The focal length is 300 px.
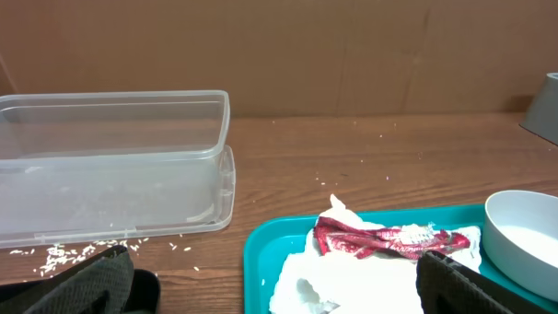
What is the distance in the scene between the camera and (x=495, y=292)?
67 mm

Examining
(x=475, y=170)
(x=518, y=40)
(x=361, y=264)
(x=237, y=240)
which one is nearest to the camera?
(x=361, y=264)

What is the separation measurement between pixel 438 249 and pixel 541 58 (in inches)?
23.22

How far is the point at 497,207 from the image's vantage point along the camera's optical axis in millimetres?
323

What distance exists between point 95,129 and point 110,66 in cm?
15.6

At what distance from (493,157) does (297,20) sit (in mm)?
404

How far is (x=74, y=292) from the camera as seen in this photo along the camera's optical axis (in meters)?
0.068

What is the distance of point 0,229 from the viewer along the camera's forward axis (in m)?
0.311

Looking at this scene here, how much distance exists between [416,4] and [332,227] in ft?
1.491

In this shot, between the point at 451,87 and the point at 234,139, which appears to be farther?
the point at 451,87

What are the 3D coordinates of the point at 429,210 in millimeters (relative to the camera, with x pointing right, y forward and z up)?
(174, 346, -62)

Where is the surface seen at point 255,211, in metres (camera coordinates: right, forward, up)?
(-0.029, 0.367, -0.067)

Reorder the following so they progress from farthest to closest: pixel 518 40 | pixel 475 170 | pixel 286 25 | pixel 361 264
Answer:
pixel 518 40 → pixel 286 25 → pixel 475 170 → pixel 361 264

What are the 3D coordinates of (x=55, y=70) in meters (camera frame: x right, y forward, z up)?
(-0.408, 0.537, 0.158)

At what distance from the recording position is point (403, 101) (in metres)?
0.632

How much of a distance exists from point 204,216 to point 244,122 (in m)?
0.296

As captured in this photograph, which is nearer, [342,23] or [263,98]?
[342,23]

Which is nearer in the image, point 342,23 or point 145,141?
point 145,141

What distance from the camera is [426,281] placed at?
0.091 m

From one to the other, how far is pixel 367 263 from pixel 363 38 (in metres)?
0.436

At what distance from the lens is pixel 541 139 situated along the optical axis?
1.820 feet

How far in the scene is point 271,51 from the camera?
1.815ft

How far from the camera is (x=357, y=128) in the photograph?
581 mm
